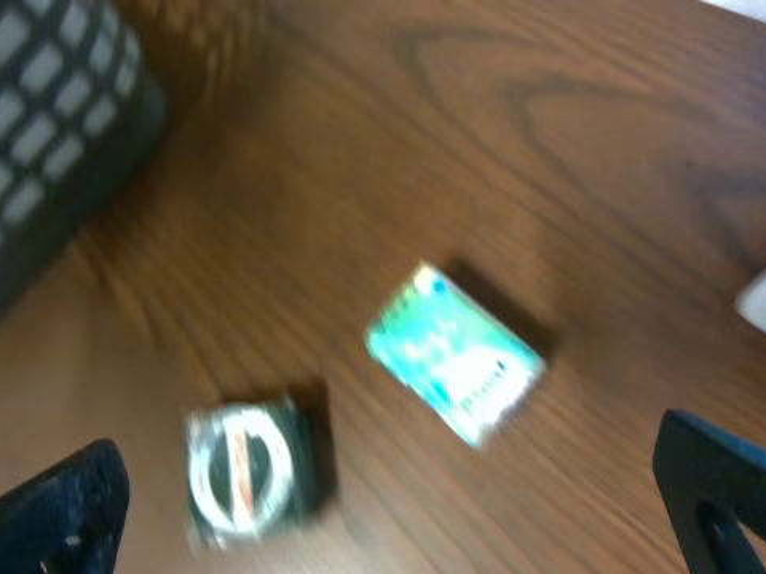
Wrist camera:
<question>Quick check: fingertips to the mint packet, along the approach axis, how far?
a: 5.2 inches
b: 2.7 inches</question>
<answer>a</answer>
<question>Sideways, where's the mint packet compared to the fingertips?
a: left: 1.2 inches
b: right: 1.2 inches</question>
<answer>b</answer>
<question>what's the side-to-side gap from the fingers to the grey plastic basket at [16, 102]
a: right: 7.5 inches
b: left: 7.5 inches</question>
<answer>b</answer>
<question>How much more must the gripper move forward for its fingers to be level with the grey plastic basket?
a: 5.1 inches
b: 8.3 inches
c: 1.9 inches
d: 3.1 inches</question>
<answer>b</answer>
